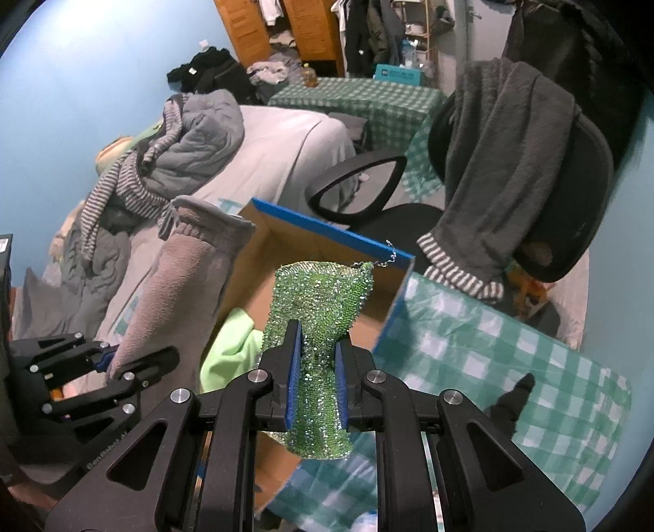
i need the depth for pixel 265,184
Approximately 90.5cm.

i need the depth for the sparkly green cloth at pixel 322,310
Approximately 12.7cm.

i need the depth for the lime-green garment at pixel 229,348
Approximately 30.5cm.

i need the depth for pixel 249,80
Approximately 152.0cm.

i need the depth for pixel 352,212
Approximately 130.7cm.

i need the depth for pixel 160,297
Approximately 13.6cm.

